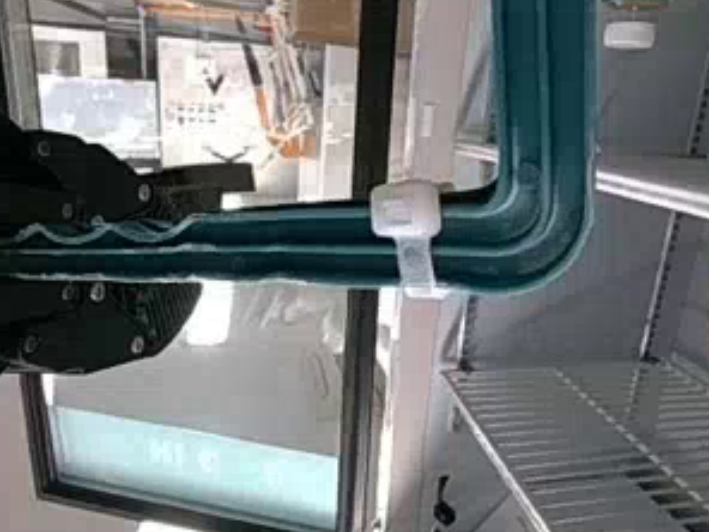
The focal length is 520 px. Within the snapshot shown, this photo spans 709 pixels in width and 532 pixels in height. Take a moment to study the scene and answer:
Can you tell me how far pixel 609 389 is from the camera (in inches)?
25.64

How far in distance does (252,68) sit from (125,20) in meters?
0.167

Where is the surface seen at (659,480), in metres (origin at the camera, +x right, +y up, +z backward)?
(0.293, -0.206, -0.489)

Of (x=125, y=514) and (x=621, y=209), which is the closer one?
(x=621, y=209)

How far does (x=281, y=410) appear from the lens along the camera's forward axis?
0.730 meters

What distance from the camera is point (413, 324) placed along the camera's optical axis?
0.640 metres

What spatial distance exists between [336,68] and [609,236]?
15.90 inches

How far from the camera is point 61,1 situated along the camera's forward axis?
0.630 meters

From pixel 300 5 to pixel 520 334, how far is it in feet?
1.601

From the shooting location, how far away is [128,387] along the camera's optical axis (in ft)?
2.488

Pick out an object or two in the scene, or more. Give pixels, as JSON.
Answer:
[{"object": "teal basket handle", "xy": [274, 248]}]

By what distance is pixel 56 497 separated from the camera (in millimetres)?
793

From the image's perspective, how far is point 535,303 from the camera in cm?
66.6

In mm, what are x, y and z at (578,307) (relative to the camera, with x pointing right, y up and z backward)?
(298, -56, -683)

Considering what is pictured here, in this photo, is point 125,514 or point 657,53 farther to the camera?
point 125,514

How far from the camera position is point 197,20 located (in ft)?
2.024

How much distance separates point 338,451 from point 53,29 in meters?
0.661
